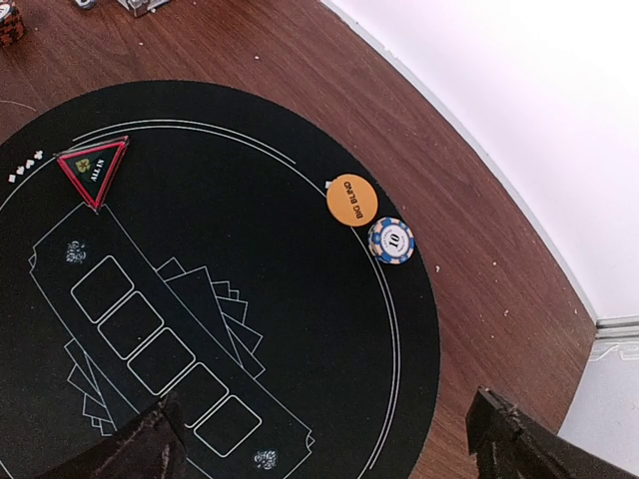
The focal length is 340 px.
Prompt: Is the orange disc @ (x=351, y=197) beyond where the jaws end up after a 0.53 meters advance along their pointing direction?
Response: no

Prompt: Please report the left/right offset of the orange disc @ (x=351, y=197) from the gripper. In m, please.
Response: 0.022 meters to the right

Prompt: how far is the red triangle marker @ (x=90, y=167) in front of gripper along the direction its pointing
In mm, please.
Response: approximately 167 millimeters

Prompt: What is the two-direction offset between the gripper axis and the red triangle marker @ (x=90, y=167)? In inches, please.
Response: 7.6 inches to the left and 1.9 inches up

